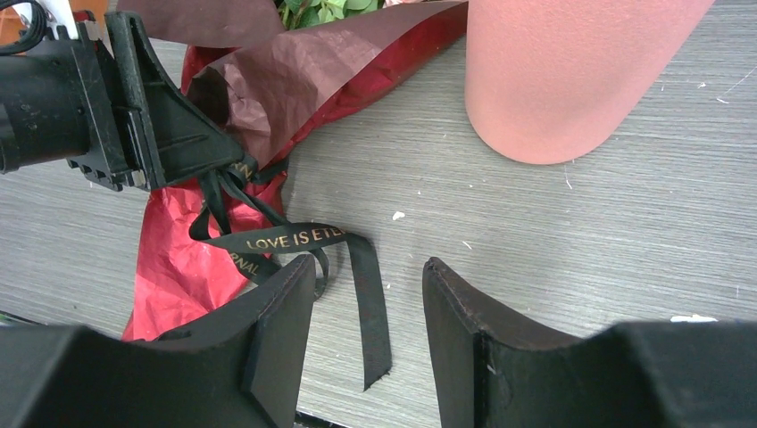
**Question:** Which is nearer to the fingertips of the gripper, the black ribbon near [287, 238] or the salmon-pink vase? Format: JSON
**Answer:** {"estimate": "salmon-pink vase"}

